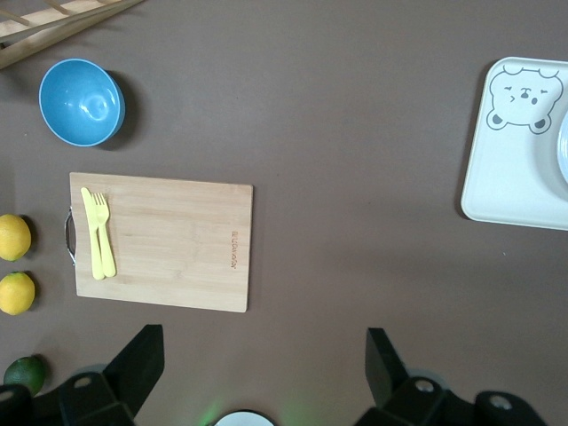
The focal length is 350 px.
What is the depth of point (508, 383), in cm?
65.2
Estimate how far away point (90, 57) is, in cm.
57.8
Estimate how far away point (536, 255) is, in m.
0.60
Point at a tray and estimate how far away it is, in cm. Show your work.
Pixel: (516, 185)
Edge pixels: (513, 224), (528, 59)
Apparent size = sqrt((528 - 513)^2 + (224 - 59)^2) = 166 px
Actual size ≈ 26.9 cm
Distance = focal length * actual size / apparent size = 350 * 26.9 / 166 = 56.7 cm
